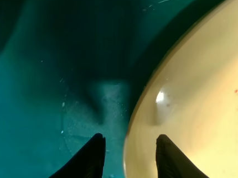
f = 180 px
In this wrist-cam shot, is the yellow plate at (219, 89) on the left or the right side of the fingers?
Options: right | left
right
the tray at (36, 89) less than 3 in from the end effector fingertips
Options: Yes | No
Yes
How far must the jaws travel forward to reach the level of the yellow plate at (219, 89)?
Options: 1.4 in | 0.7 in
0.7 in
